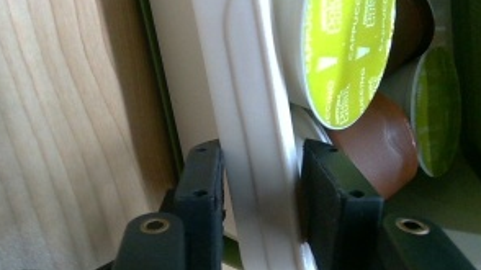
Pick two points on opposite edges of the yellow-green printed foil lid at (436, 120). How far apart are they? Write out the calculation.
Real size ≈ 5.2 cm
Opposite edges: (436, 48), (436, 175)
Apparent size = 175 − 48 = 127 px
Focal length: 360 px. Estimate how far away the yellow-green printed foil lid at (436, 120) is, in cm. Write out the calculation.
Depth = focal length × real size ÷ apparent size = 360 × 5.2 ÷ 127 = 14.7 cm
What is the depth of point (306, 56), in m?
0.093
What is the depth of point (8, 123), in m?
0.089
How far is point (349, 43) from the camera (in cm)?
9.9
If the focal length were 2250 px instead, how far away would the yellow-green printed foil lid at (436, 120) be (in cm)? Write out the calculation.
Depth = focal length × real size ÷ apparent size = 2250 × 5.2 ÷ 127 = 92.1 cm
